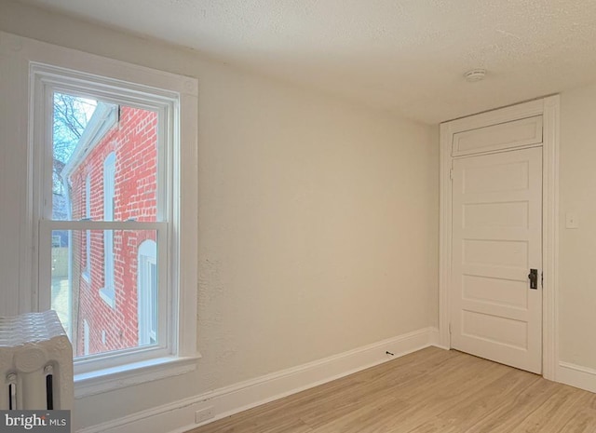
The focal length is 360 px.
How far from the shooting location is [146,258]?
7.48 ft

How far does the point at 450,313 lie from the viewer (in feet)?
12.3

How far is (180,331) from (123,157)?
3.76ft

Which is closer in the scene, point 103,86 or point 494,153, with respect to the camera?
point 103,86

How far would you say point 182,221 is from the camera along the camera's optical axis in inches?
89.0

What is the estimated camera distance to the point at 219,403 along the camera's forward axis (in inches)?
94.4

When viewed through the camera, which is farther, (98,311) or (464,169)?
(464,169)

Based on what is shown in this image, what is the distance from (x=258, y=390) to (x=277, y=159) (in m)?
1.69

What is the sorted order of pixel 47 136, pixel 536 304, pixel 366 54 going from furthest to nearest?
pixel 536 304, pixel 366 54, pixel 47 136

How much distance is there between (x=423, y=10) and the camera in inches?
73.3

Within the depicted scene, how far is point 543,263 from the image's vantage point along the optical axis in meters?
3.07

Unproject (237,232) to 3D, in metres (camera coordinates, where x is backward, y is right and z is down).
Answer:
(-2.52, -0.43, 0.11)

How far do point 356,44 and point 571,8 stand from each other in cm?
110

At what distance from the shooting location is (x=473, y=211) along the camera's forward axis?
3578 millimetres

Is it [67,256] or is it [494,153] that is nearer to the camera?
[67,256]

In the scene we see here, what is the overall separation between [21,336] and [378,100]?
2912 millimetres

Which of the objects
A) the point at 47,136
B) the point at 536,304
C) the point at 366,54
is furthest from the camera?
the point at 536,304

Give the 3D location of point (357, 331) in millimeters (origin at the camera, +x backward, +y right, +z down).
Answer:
(-3225, 532, 1030)

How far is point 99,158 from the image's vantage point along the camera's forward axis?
218 cm

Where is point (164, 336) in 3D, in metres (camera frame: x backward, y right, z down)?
(-2.29, -0.86, 0.77)

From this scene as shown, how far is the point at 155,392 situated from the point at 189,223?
1042mm

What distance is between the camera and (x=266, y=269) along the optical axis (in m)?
2.67

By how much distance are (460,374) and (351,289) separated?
3.88ft
